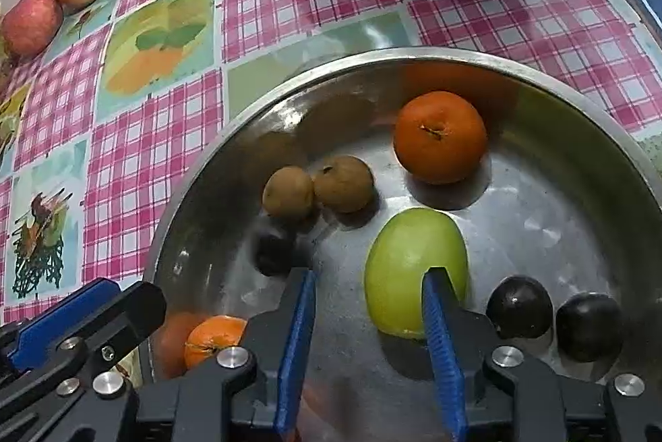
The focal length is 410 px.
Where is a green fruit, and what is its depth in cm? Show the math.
Pixel: (420, 238)
Edge pixels: (415, 208), (415, 338)
Size in the image = 338 - 208 = 130 px
Actual size ≈ 4.8 cm
Depth = focal length * actual size / size in the image = 410 * 4.8 / 130 = 15.1 cm
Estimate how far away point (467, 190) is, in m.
0.183
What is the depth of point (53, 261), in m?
0.231
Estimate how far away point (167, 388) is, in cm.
7.0
